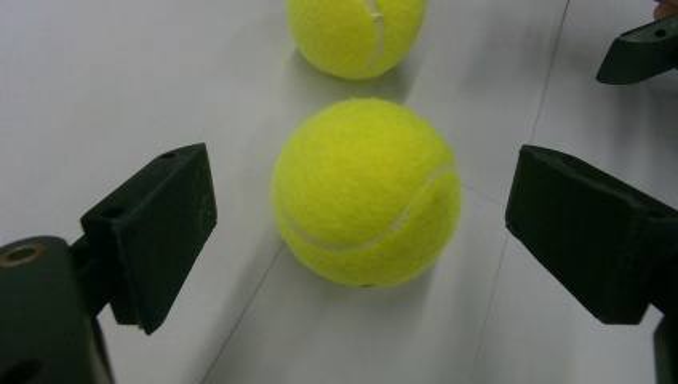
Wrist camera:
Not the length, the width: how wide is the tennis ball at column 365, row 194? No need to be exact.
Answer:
6cm
